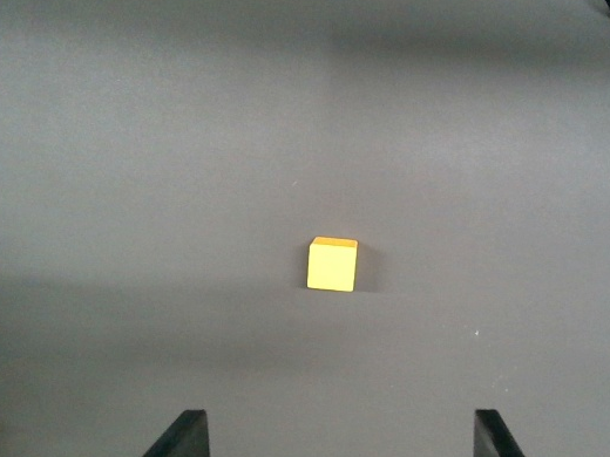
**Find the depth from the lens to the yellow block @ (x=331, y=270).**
19.7 inches

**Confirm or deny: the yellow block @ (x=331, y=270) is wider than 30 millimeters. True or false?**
true

